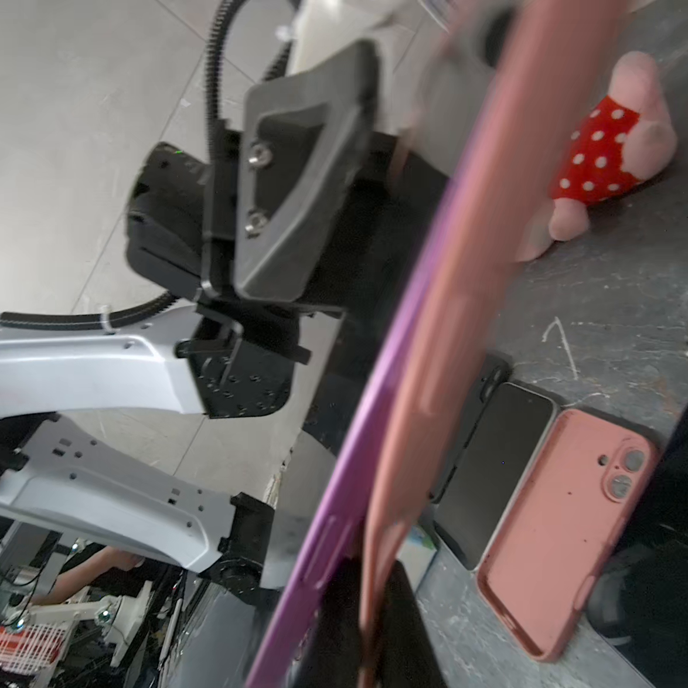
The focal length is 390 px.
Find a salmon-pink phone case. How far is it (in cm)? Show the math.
Location: (562, 523)
Endpoints: (509, 632), (612, 423)
Apparent size = sqrt((612 - 509)**2 + (632 - 423)**2) = 233 px
Real size ~ 15.3 cm
Distance = focal length * real size / apparent size = 390 * 15.3 / 233 = 25.6 cm
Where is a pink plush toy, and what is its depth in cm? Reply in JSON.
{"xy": [625, 140], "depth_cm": 31.7}
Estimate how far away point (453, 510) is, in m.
0.363
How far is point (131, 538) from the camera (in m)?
0.374
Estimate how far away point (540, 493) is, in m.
0.298
